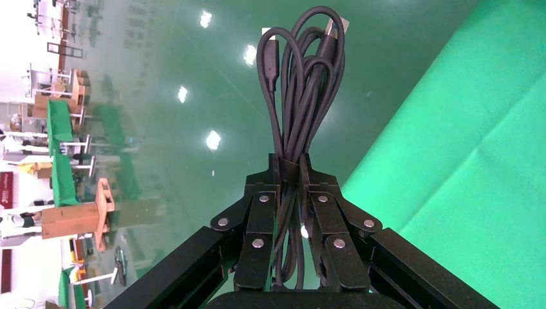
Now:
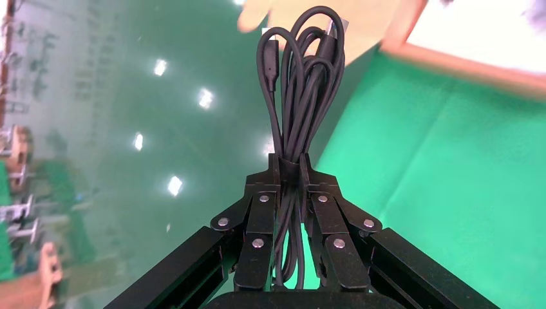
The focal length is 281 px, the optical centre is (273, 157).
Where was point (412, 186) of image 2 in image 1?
[520, 117]
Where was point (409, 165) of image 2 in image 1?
[520, 96]
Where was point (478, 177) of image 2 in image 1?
out of view
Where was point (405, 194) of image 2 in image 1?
[509, 125]
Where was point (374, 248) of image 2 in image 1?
on the gripper
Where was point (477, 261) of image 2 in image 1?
out of view
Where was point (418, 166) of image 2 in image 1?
[532, 96]
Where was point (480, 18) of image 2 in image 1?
out of view
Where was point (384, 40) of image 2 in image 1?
out of view
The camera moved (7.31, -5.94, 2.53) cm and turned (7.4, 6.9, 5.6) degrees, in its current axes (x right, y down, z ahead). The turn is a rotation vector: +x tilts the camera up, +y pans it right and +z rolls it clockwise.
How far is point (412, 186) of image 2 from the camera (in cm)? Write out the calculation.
Same point in image 1: (520, 117)
Lens distortion: small
Without the rotation = (520, 117) rotated by (-7.4, -6.9, -5.6) degrees = (460, 136)
Shift in y = 136 - 186 = -50 px
Pixels from centre = 136 - 157 = -21 px
Depth = (focal length * move down - pixels from centre * move ahead) / shift = (281 * (-5.94) - (-21) * 2.53) / (-50) = (-1669.14 - (-53.13)) / (-50) = -1616.01 / (-50) = 32.3 cm
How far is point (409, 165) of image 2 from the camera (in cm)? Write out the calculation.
Same point in image 1: (520, 96)
Lens distortion: small
Without the rotation = (520, 96) rotated by (-7.4, -6.9, -5.6) degrees = (456, 117)
Shift in y = 117 - 165 = -48 px
Pixels from centre = 117 - 157 = -40 px
Depth = (focal length * move down - pixels from centre * move ahead) / shift = (281 * (-5.94) - (-40) * 2.53) / (-48) = (-1669.14 - (-101.2)) / (-48) = -1567.94 / (-48) = 32.7 cm
